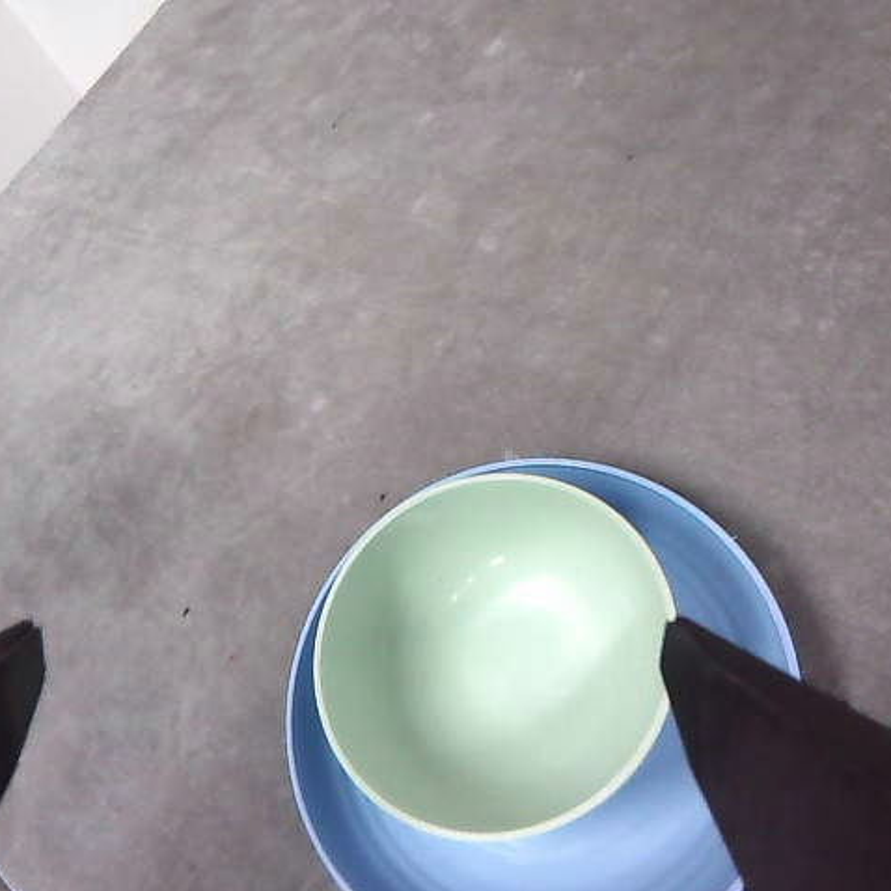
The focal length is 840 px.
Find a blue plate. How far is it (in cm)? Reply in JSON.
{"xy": [649, 839], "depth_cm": 30.6}
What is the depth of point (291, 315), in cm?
53.6
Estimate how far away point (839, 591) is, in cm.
32.1
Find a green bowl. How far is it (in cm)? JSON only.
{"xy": [493, 698], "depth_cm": 35.4}
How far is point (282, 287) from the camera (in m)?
0.555
